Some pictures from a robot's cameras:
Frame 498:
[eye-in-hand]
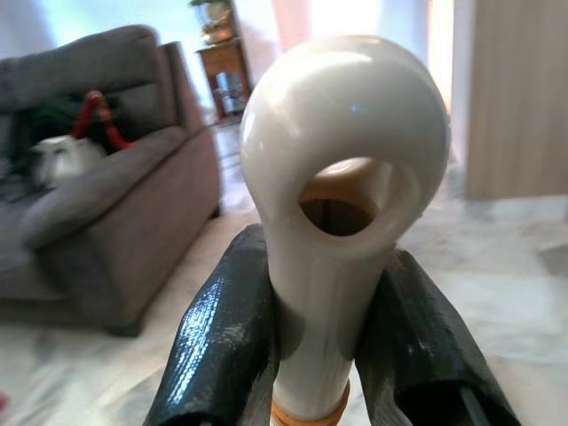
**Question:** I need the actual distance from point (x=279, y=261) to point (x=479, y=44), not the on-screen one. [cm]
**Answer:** about 135.8 cm

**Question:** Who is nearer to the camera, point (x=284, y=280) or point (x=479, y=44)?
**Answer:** point (x=284, y=280)

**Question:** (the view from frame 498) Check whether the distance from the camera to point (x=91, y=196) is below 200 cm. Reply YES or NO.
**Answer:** YES

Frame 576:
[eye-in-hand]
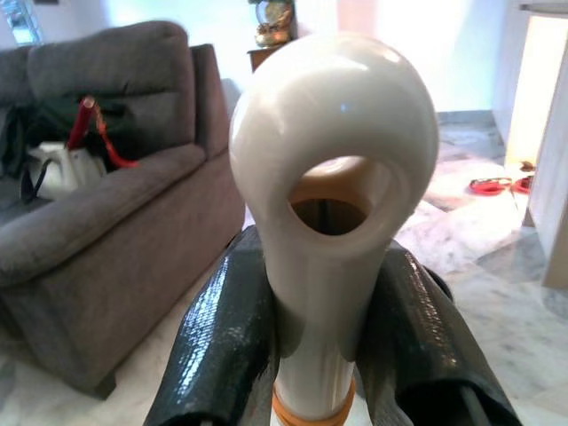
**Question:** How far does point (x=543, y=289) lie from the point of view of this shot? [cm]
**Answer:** about 111.3 cm

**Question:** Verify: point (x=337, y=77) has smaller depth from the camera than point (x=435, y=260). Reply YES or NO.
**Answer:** YES

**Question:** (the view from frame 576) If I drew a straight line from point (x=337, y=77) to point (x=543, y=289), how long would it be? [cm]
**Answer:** about 133.0 cm

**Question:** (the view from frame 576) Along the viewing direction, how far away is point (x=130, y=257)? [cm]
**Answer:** about 92.0 cm

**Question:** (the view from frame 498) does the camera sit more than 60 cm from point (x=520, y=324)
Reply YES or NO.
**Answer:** YES

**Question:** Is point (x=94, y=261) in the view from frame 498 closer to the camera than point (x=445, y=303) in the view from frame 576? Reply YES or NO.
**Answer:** NO

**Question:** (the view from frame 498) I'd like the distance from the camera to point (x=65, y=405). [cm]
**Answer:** about 101.3 cm

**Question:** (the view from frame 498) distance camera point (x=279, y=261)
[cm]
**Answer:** about 6.3 cm

